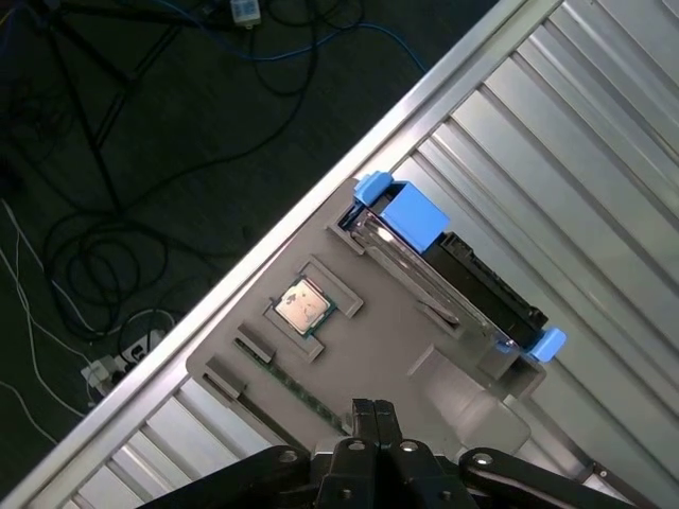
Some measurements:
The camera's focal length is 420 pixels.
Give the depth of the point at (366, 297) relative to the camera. 0.339 m
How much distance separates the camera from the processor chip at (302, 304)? 0.326 m
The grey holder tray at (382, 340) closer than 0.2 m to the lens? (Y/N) N
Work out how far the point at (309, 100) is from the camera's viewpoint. 1.140 m
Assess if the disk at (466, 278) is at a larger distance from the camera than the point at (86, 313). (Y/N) N
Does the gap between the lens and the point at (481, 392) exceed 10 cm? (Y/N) Y
